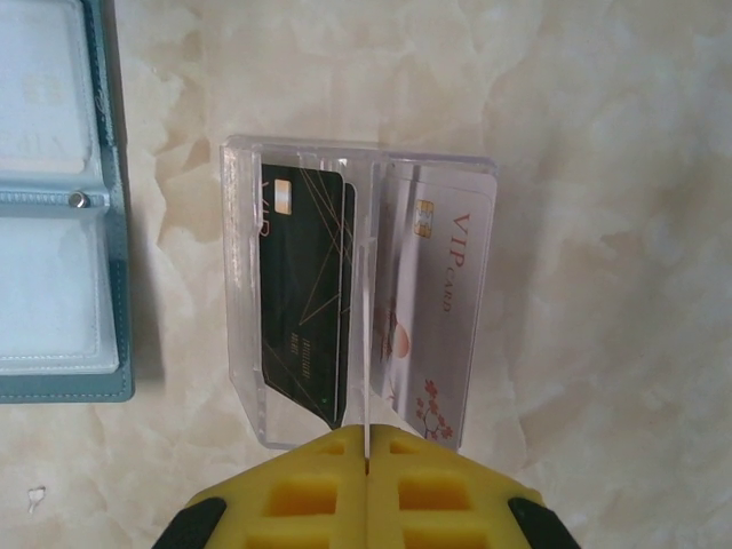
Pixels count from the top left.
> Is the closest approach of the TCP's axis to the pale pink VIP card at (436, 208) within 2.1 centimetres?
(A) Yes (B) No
B
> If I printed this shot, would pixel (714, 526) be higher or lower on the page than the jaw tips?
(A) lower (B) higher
A
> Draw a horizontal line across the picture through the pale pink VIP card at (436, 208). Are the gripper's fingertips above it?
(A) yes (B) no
B
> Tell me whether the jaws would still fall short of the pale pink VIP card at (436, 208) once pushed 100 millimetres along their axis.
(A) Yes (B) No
B
